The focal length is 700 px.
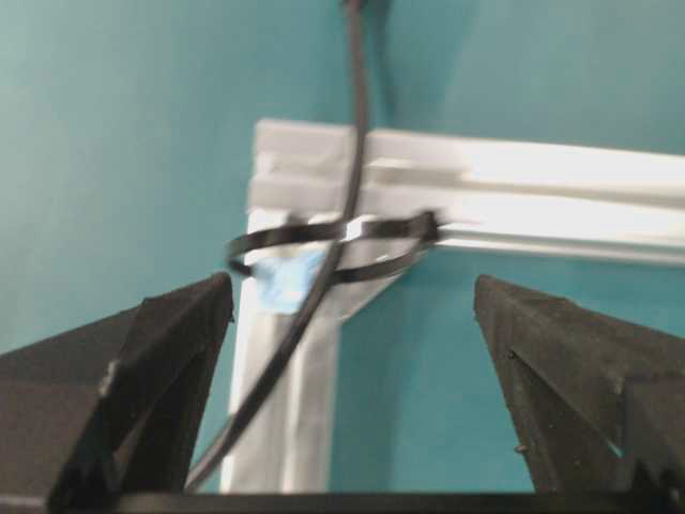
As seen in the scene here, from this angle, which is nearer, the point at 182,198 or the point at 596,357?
the point at 596,357

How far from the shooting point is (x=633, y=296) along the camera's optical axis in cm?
24.4

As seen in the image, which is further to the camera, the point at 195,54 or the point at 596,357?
the point at 195,54

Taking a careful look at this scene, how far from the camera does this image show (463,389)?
234 mm

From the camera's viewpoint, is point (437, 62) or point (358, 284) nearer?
point (358, 284)

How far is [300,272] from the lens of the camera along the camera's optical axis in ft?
0.67

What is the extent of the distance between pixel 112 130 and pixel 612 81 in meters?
0.18

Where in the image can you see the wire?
[310,301]

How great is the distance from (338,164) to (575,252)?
85 mm

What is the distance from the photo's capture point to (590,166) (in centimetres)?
22.3

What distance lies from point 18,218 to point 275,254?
97mm

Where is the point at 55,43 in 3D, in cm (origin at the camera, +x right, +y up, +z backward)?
(-10.3, 8.1, -25.2)

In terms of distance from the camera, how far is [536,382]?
0.405 feet

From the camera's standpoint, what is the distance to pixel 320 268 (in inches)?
8.06

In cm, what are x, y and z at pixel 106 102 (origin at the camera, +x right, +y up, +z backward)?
(-8.3, 5.9, -24.8)

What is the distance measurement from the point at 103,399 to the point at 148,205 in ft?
0.56

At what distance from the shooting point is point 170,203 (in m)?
0.24

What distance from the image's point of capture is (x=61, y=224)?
237 millimetres
